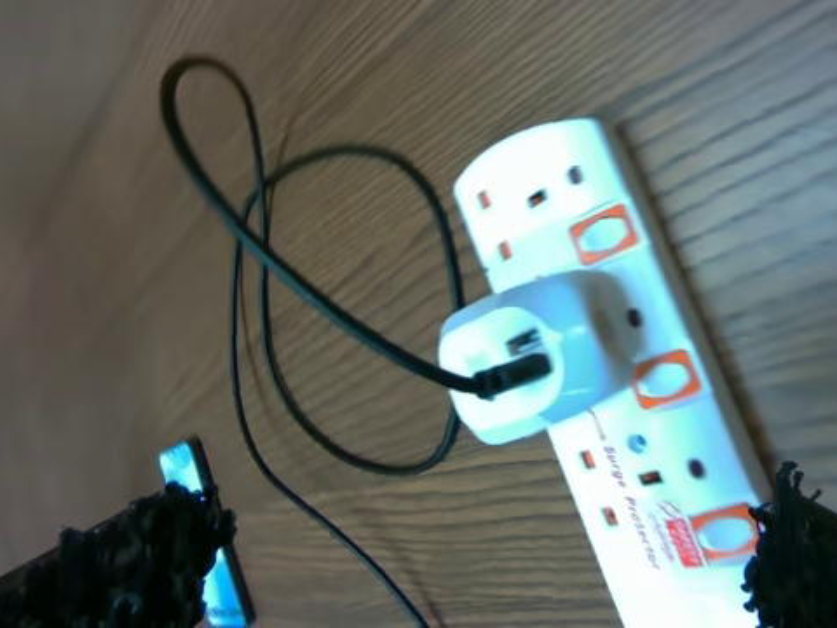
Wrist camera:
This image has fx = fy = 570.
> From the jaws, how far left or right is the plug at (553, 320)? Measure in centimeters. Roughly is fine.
right: 2 cm
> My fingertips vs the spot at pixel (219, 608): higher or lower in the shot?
higher
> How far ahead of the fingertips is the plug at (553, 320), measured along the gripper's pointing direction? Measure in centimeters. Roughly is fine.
9 cm
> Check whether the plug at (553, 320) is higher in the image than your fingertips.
yes
